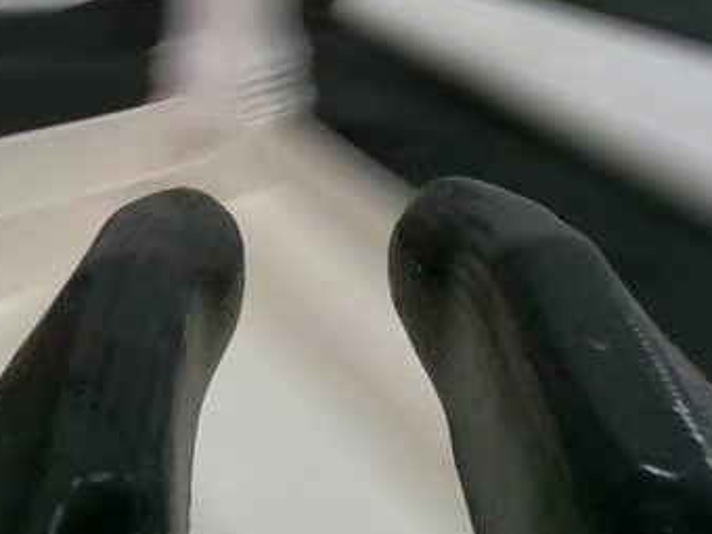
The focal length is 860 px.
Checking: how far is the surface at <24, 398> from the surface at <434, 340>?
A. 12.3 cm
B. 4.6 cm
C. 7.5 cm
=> B
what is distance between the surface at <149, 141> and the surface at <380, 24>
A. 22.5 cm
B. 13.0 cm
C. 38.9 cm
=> A
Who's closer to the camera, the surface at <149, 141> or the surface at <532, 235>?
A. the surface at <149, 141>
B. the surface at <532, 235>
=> B
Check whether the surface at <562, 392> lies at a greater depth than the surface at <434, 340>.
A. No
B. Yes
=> A
